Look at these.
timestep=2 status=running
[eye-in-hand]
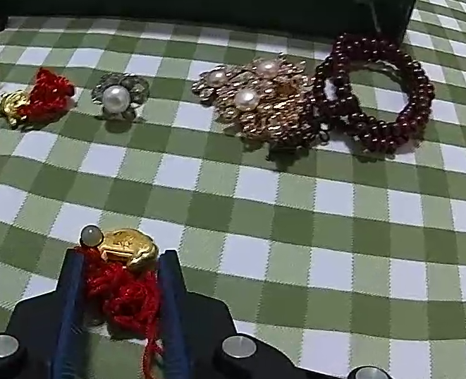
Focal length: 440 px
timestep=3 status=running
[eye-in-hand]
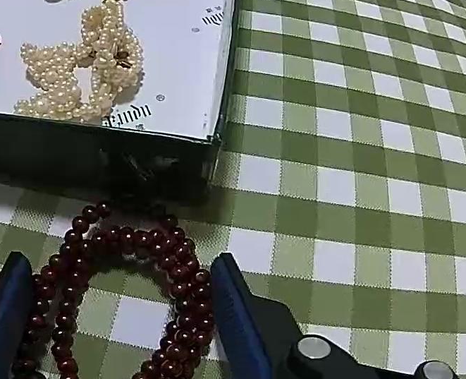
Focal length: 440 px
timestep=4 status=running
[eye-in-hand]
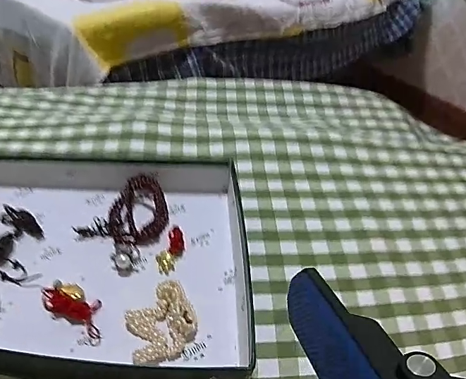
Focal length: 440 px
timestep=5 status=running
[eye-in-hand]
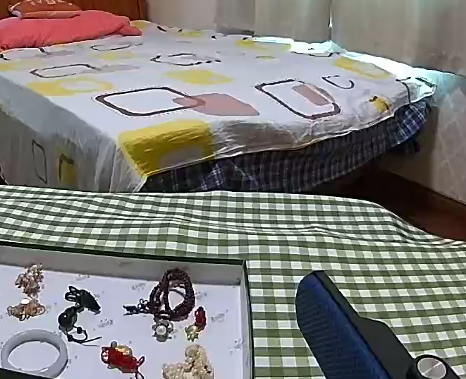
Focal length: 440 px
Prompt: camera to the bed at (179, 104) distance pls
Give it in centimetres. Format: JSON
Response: {"estimate_cm": 103.5}

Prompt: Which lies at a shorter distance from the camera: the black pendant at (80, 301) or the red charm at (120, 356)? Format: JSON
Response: {"estimate": "red charm"}

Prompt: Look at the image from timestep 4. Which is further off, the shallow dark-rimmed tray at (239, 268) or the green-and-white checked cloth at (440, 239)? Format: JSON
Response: {"estimate": "green-and-white checked cloth"}

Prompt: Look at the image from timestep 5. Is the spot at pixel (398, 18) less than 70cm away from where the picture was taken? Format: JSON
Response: {"estimate": false}

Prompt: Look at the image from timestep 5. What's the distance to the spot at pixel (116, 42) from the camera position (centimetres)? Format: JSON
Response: {"estimate_cm": 212.3}

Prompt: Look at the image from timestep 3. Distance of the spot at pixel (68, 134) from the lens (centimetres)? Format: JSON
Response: {"estimate_cm": 11.2}

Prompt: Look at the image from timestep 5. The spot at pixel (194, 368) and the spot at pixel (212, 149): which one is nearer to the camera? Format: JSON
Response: {"estimate": "spot at pixel (194, 368)"}

